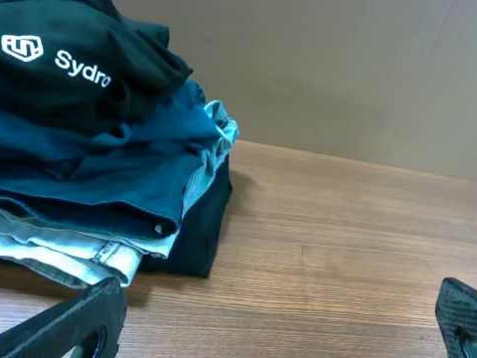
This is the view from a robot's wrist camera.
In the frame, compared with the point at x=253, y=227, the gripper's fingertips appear lower.
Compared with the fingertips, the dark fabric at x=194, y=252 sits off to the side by 0.088 metres to the left.
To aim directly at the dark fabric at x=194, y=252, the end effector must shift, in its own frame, down.
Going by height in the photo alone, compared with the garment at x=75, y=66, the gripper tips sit lower.
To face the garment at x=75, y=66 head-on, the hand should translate 0.145 metres to the left and 0.045 metres up.
